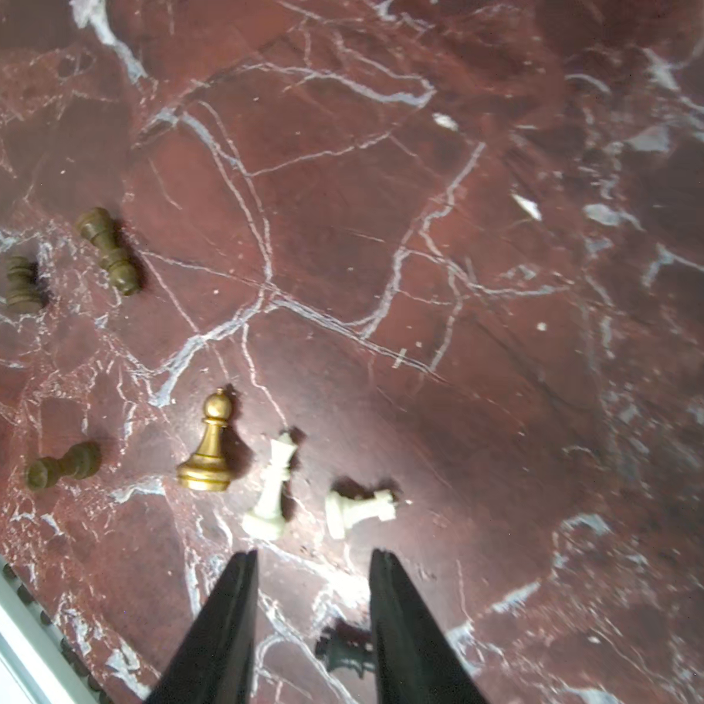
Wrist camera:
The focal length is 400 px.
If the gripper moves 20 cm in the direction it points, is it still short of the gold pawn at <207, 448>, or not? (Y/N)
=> N
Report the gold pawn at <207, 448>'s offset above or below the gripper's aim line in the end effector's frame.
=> down 3.0 cm
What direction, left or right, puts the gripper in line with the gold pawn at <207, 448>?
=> left
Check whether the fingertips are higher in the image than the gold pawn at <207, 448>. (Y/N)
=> N
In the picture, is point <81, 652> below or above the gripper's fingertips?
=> below
